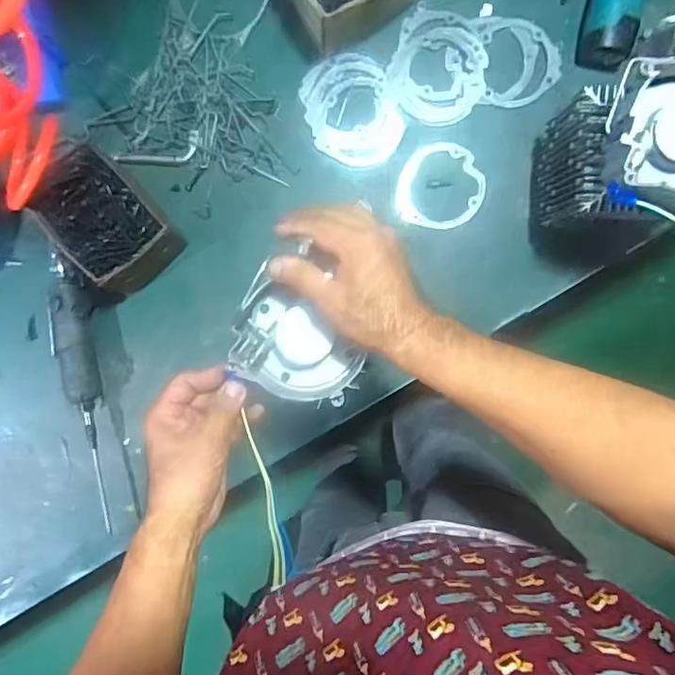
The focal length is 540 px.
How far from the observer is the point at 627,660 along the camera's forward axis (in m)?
0.22

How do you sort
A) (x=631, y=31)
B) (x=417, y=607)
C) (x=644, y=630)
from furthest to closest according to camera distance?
1. (x=631, y=31)
2. (x=417, y=607)
3. (x=644, y=630)

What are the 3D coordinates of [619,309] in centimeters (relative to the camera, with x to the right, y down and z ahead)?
(79.6, -8.1, 154.7)

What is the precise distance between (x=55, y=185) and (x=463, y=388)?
48.5 cm

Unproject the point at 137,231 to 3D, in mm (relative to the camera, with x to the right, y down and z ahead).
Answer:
(-216, -114, 571)

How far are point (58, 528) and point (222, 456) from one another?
1.239ft

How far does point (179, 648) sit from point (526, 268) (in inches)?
20.82

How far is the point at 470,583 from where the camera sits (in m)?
0.31

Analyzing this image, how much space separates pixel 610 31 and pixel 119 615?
2.374ft

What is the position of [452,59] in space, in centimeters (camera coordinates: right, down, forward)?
(13.3, -32.2, 62.5)

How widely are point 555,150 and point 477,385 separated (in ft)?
1.09

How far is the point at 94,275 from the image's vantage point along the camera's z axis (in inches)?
22.20

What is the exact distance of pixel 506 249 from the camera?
649 millimetres

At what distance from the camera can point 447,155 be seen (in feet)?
2.09

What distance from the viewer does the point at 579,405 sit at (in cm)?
33.5

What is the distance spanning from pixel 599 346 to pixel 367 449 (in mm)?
812

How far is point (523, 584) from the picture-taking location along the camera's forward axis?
30.7 centimetres

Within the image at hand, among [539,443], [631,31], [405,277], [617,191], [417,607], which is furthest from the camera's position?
[631,31]

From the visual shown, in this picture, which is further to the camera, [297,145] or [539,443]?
[297,145]

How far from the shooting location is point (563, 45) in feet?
2.08

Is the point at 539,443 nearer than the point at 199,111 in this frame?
Yes

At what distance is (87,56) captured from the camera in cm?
61.5

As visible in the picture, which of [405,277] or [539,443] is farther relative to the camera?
[405,277]
